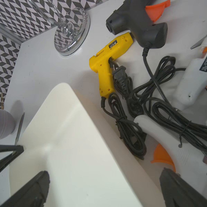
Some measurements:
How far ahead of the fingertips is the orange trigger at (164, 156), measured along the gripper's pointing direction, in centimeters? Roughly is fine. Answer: Along the gripper's pointing direction, the orange trigger at (164, 156) lies ahead of the fingertips by 7 cm.
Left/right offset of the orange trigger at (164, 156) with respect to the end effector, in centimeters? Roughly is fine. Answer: To be in line with the orange trigger at (164, 156), the fingertips should slide 10 cm right.
